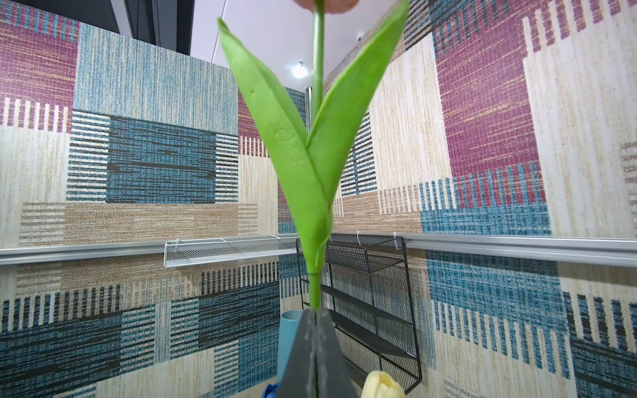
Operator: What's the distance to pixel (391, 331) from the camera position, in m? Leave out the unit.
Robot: 0.597
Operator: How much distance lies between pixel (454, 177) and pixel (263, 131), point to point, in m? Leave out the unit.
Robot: 0.489
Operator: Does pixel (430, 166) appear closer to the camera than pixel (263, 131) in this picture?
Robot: no
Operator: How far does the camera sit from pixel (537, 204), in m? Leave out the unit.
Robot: 0.359
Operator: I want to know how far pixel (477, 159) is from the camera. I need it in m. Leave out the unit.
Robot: 0.427
